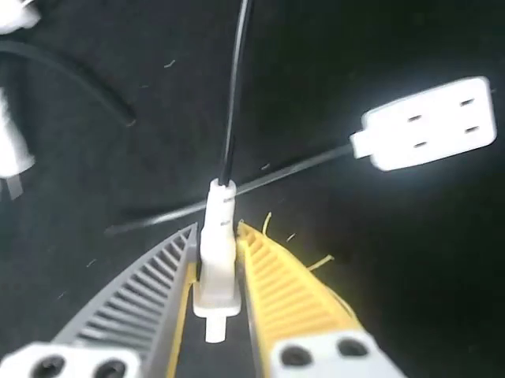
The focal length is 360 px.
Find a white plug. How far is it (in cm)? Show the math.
Position in the image: (444, 121)
Edge pixels: (414, 94), (433, 160)
Size in the image = √((433 - 414)² + (160 - 94)²) = 69 px
Physical size ≈ 3.1 cm
Distance = focal length × physical size / size in the image = 360 × 3.1 / 69 = 16.2 cm
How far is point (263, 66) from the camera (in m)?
0.178
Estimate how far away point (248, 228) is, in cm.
13.0
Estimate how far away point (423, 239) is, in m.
0.186
